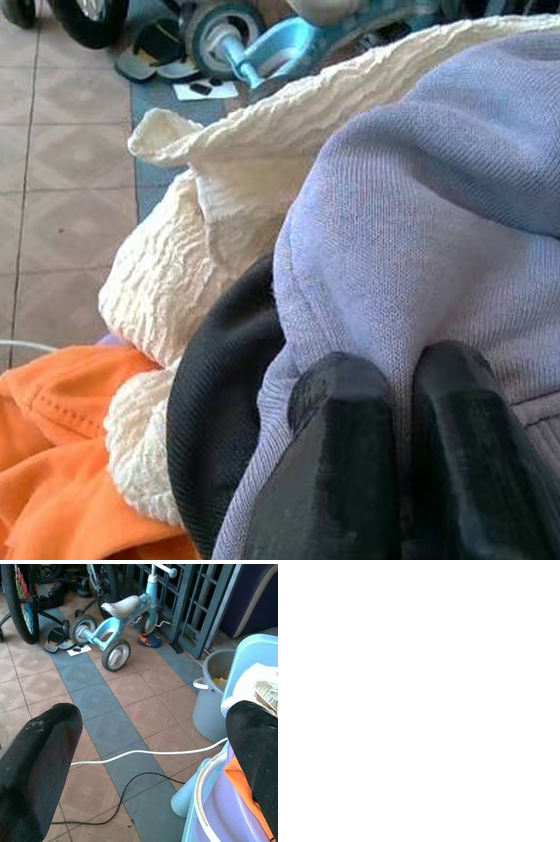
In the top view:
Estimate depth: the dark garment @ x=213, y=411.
10.7 centimeters from the camera.
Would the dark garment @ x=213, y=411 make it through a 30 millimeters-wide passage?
yes
